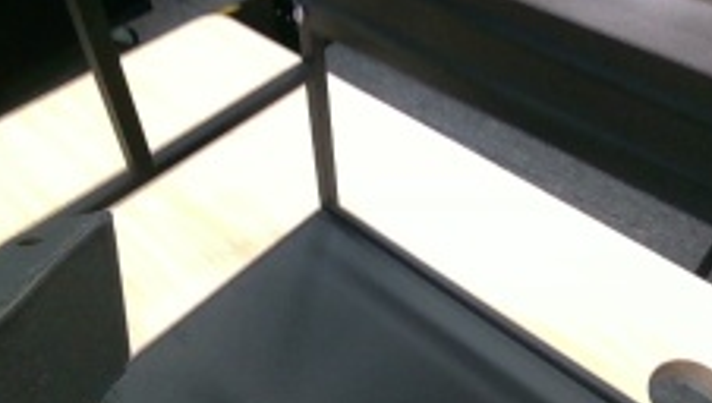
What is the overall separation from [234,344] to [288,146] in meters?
0.175

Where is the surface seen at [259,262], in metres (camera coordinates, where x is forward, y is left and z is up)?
(0.430, 0.059, -0.038)

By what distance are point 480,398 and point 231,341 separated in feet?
0.464

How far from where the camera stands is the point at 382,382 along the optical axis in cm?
37.0

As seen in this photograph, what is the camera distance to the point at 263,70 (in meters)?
0.591

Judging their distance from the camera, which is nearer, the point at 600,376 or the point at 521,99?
the point at 521,99

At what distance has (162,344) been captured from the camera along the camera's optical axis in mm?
390

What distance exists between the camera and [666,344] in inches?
15.20

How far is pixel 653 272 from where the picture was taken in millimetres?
420

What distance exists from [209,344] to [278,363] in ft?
0.138

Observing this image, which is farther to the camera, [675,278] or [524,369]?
[675,278]

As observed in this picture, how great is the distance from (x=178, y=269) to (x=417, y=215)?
0.159m

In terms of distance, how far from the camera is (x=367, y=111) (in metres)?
0.540

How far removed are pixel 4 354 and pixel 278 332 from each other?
1.083 ft

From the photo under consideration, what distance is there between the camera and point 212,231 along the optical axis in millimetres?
457

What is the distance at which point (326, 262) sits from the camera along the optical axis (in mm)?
428

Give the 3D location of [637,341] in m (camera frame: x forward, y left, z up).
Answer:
(0.388, -0.163, -0.081)

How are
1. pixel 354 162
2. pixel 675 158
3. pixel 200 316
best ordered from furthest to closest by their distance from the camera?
pixel 354 162 → pixel 200 316 → pixel 675 158

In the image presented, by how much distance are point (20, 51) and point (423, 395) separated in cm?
117.4

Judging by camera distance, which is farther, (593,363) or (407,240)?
(407,240)

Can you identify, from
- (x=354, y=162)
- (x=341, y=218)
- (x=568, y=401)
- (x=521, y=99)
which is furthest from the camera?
(x=354, y=162)

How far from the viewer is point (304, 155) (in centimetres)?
50.5

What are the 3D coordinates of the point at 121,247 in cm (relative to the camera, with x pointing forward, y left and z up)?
(44.9, 15.1, -3.0)
